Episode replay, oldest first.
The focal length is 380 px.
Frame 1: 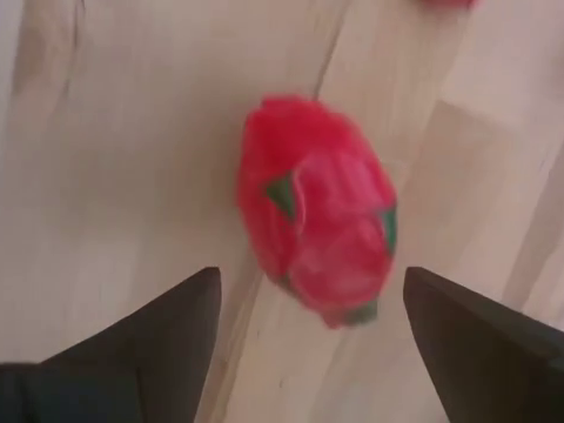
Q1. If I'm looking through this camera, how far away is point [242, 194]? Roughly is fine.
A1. Roughly 4 in.

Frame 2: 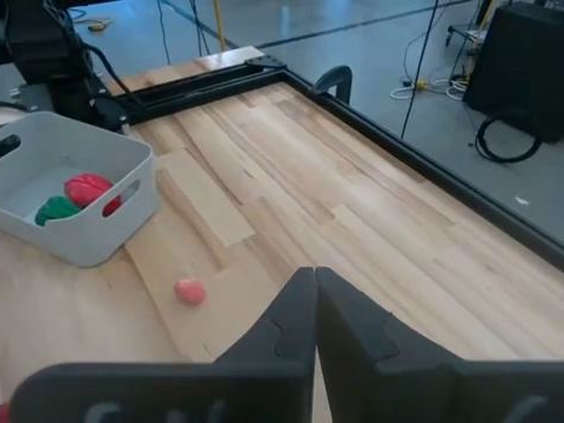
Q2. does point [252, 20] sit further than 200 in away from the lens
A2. No.

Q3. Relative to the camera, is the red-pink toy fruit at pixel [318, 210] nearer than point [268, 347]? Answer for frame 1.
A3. Yes.

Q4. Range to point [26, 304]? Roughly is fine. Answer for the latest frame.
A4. Roughly 15 in.

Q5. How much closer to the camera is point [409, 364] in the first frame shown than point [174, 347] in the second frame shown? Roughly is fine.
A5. 6 in.

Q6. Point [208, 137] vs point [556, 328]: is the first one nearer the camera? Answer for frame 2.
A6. No.

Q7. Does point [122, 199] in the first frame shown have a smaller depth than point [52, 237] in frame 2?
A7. Yes.

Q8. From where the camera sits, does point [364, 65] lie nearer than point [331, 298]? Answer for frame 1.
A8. No.

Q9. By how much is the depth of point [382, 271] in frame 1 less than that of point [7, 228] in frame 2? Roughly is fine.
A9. 12 in.

